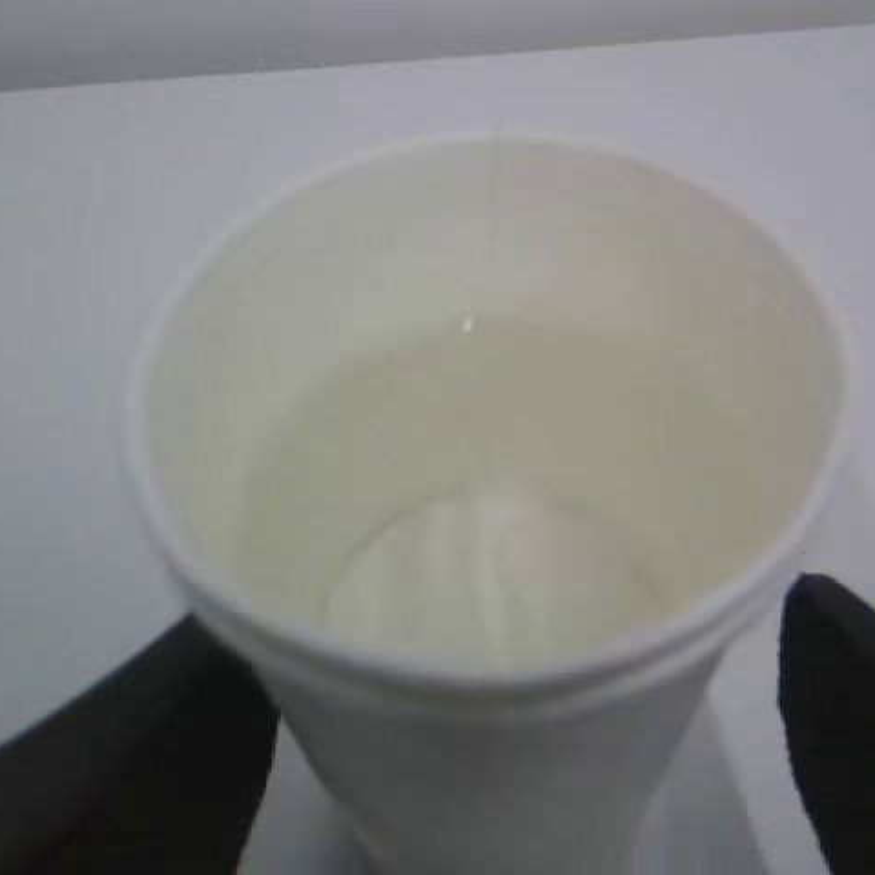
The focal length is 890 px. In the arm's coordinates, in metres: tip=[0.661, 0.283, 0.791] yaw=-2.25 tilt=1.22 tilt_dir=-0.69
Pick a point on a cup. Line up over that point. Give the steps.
Cup: pixel (398, 210)
Where the gripper would land: (522, 776)
Gap right in the image ≈ -0.020 m
Gap up in the image ≈ 0.030 m
Image right, in the arm's axes = (cos(yaw), sin(yaw)) = (cos(-2.25), sin(-2.25)) = (-0.628, -0.778)
Image up, in the arm's axes = (-sin(yaw), cos(yaw)) = (0.778, -0.628)
Move = gap right * image right + gap up * image up = -0.020 * (-0.628, -0.778) + 0.030 * (0.778, -0.628) = (0.036, -0.003) m
Goal = tip + move = (0.661, 0.283) + (0.036, -0.003) = (0.697, 0.280) m
Length of the move = sqrt(0.036^2 + (-0.003)^2) = 0.036 m
Lined up already (within 0.02 m)? 0.036 >= 0.02, so no
